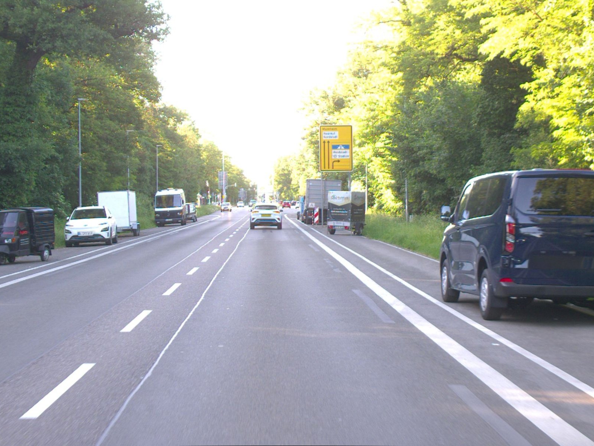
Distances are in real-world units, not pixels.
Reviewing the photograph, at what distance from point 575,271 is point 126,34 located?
49.6m

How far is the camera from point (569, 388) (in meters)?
10.9

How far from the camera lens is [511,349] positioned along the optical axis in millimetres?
13720

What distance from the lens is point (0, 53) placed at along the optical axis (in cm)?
7215

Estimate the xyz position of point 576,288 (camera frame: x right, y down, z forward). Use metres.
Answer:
(3.48, 0.81, 15.89)

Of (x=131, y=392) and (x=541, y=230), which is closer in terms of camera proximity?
(x=131, y=392)

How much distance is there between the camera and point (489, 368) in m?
12.2

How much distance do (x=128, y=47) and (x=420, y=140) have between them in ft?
64.4

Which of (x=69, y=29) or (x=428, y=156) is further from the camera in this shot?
(x=428, y=156)

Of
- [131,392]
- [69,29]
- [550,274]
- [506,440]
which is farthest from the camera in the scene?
[69,29]

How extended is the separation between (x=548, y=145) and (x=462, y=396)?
119 feet

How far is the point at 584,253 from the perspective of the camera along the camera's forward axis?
15.9 metres

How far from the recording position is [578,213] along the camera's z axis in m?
15.9

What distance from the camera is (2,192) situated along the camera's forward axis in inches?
2488

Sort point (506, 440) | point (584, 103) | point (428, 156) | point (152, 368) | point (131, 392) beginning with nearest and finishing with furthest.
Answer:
point (506, 440) → point (131, 392) → point (152, 368) → point (584, 103) → point (428, 156)

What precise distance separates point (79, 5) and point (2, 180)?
10.8 metres

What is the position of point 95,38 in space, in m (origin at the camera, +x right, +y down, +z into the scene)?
(-9.13, -8.31, 57.54)

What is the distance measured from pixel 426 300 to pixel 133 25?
1670 inches

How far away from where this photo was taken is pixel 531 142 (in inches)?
2023

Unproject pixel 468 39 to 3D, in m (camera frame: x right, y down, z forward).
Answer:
(6.70, -7.11, 49.70)

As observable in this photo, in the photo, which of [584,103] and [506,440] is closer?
[506,440]

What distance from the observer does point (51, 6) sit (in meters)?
57.3

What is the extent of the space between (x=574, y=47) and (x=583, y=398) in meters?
27.6
